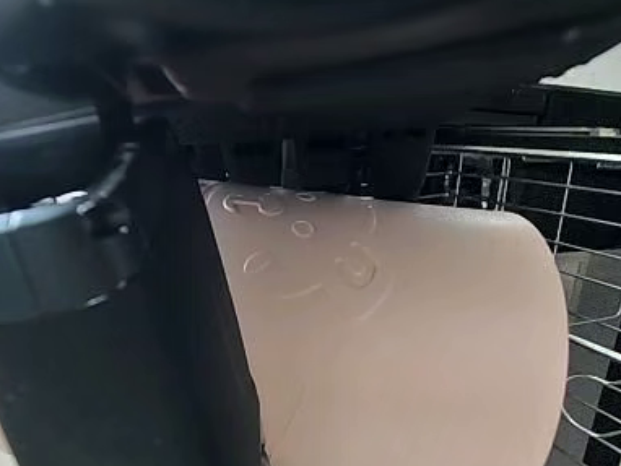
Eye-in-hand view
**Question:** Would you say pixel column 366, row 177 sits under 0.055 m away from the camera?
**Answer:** nope

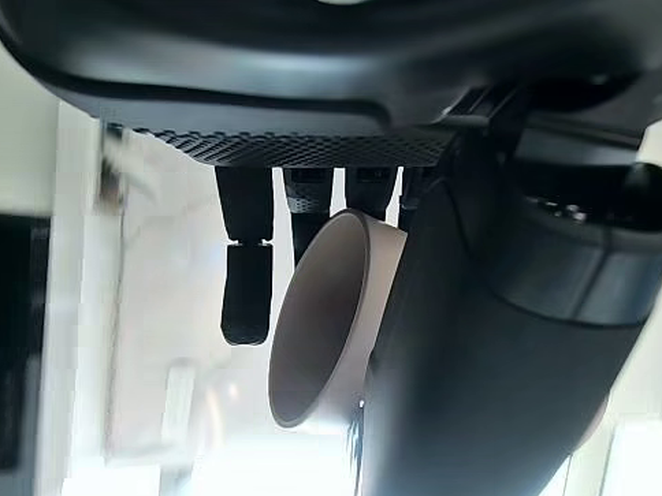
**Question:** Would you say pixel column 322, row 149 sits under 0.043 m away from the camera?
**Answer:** nope

